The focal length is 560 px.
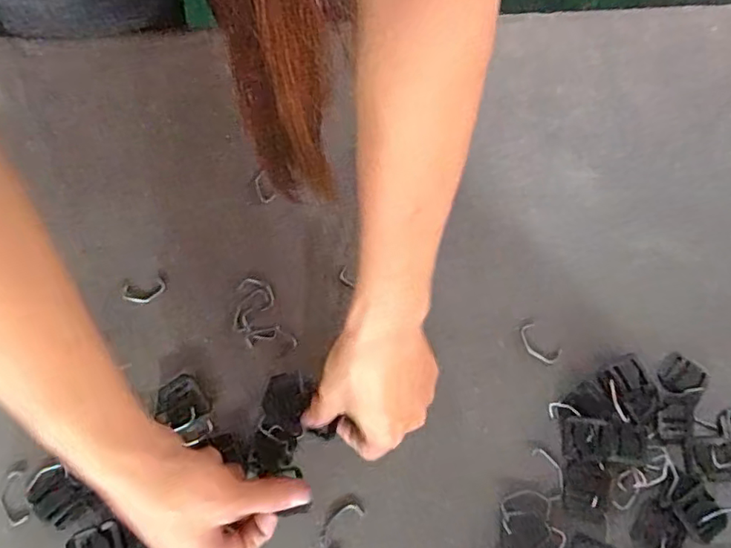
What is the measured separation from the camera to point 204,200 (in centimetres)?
46.3

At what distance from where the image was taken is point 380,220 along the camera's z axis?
30.1 centimetres

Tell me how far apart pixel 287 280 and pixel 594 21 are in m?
0.371

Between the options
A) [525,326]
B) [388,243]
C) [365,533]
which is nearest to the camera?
[388,243]

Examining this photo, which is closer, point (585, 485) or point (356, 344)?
point (356, 344)

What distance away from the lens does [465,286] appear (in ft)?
1.444

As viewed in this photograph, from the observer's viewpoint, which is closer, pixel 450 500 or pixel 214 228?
pixel 450 500

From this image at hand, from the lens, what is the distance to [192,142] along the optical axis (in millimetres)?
479

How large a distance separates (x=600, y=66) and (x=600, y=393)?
11.78 inches

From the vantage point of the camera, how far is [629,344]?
16.75 inches

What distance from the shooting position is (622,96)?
0.503 m

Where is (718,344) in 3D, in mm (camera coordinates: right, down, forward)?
(278, 55, 429)

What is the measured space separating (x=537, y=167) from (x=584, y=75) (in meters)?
0.113

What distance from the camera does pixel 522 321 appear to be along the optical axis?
17.13 inches

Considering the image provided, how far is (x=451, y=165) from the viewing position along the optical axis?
292 millimetres

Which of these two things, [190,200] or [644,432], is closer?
[644,432]

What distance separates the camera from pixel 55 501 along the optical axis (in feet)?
1.312

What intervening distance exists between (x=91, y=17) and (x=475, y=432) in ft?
1.526

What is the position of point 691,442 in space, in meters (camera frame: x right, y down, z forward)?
(0.243, 0.125, 0.406)

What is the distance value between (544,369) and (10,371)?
34.5 cm

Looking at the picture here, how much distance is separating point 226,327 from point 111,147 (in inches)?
7.22

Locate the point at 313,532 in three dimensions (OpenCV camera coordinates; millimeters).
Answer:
(-37, 182, 394)

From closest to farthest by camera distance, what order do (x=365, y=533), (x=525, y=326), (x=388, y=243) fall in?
(x=388, y=243) < (x=365, y=533) < (x=525, y=326)
